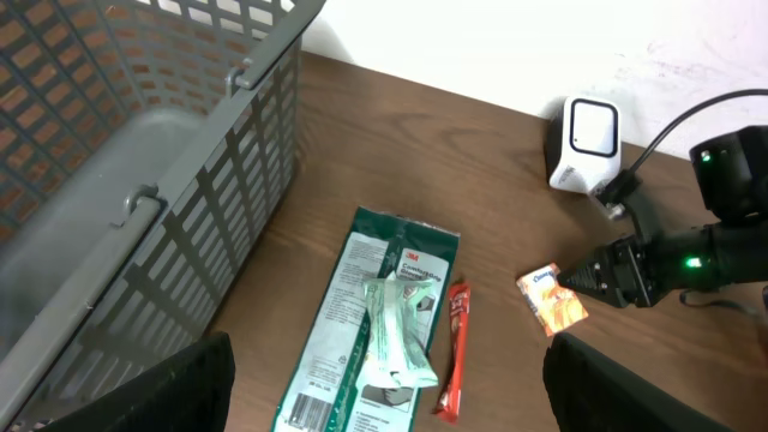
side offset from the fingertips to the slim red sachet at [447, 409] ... right 63 mm
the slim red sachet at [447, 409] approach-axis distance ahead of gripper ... 201 mm
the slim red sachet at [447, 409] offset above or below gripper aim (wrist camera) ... down 282 mm
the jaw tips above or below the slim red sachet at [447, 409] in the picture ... above
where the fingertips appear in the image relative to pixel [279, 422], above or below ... above
